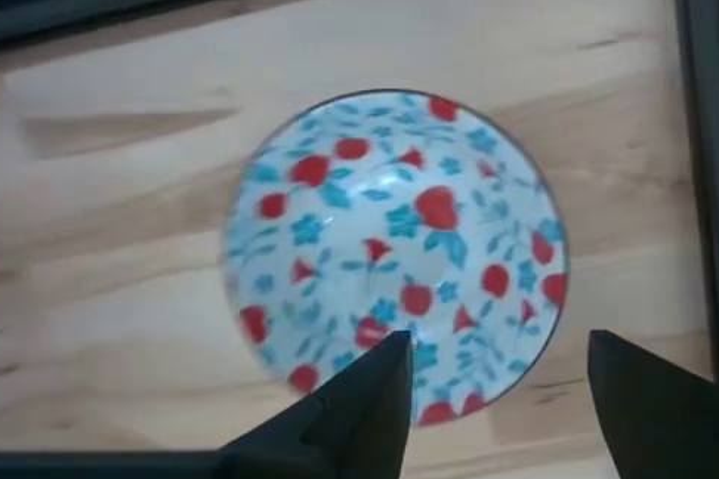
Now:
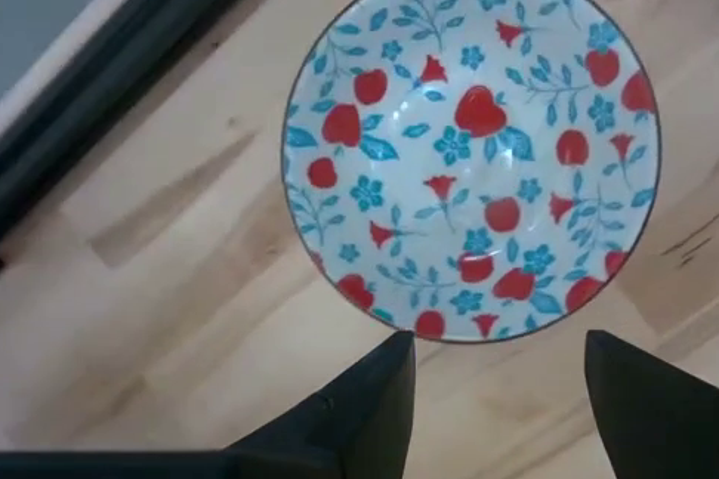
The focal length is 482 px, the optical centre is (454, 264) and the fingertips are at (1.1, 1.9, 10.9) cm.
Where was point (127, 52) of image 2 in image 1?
out of view
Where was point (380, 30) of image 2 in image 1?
[378, 118]
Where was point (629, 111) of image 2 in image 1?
[543, 294]
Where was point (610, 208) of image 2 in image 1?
[494, 354]
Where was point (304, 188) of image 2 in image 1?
[246, 216]
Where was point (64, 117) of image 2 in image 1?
[64, 0]
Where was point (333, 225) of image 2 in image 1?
[261, 254]
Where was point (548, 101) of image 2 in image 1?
[495, 233]
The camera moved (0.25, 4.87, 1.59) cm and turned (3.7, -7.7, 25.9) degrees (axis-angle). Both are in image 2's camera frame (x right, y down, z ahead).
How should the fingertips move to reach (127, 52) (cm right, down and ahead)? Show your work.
Same point in image 1: out of view, so can't triangulate
Depth by eye: about 21.1 cm
Right of the camera: about -14.5 cm
Down from the camera: about -9.4 cm
From the fingertips = (right, down, depth) - fingertips = (-14.5, -9.4, 21.1) - (1.1, 1.9, 10.9) = (-15.6, -11.3, 10.2) cm
If I closed now, would that point be between the fingertips? no
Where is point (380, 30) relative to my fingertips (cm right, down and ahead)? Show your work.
Same point in image 1: (378, 118)
Lens distortion: small
Corrected for the turn = (378, 118) rotated by (-3.7, 7.7, -25.9) degrees = (395, 185)
Shift in y = 185 - 30 = 155 px
Pixels from centre = 185 - 264 = -79 px
Depth = (focal length * move down - pixels from centre * move ahead) / shift = (482 * 4.87 - (-79) * 1.59) / 155 = (2347.34 - (-125.61)) / 155 = 2472.95 / 155 = 16.0 cm
Right of the camera = (x - centre x) * depth / focal length = (380 - 454) * 16.0 / 482 = -2.5 cm
Down from the camera = (y - centre y) * depth / focal length = (30 - 264) * 16.0 / 482 = -7.8 cm
From the fingertips = (right, down, depth) - fingertips = (-2.5, -7.8, 16.0) - (1.1, 1.9, 10.9) = (-3.6, -9.7, 5.1) cm
If I closed now, would that point be between the fingertips? no
